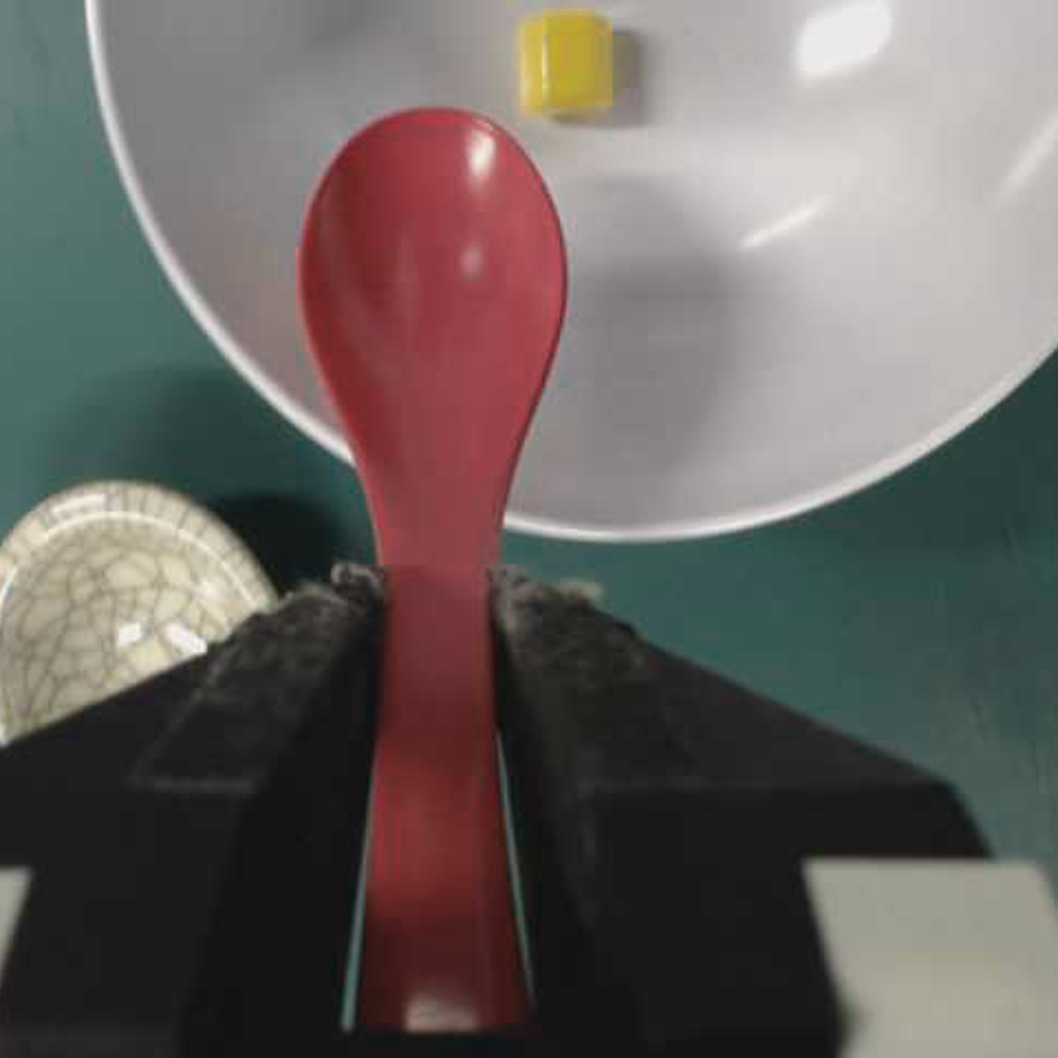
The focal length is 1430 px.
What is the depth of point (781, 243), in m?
0.25
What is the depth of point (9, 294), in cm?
30.1
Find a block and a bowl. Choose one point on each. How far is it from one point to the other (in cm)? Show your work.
Block: pixel (565, 62), depth ~ 25.0 cm
Bowl: pixel (825, 331), depth ~ 23.8 cm
Gap in the image plane ~ 6.5 cm
Depth gap = 25.0 - 23.8 = 1.2 cm
Straight-line distance = sqrt(gap in the image plane**2 + depth gap**2) = sqrt(6.5**2 + 1.2**2) = 6.6 cm
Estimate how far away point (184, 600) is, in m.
0.29
